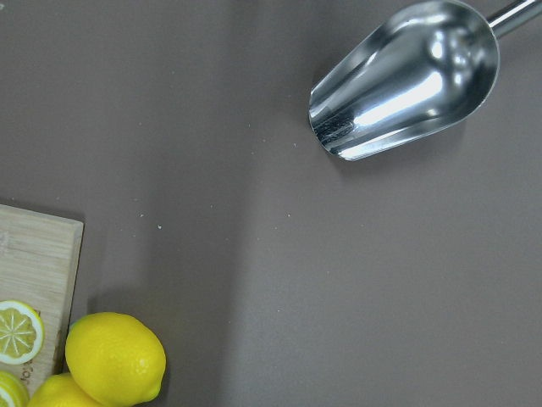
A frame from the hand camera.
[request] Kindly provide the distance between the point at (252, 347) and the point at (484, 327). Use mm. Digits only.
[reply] 207
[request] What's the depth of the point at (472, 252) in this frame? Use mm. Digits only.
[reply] 343
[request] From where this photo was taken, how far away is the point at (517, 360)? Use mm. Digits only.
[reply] 345
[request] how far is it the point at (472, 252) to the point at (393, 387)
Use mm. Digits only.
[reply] 140
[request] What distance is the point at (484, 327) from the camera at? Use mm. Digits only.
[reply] 345
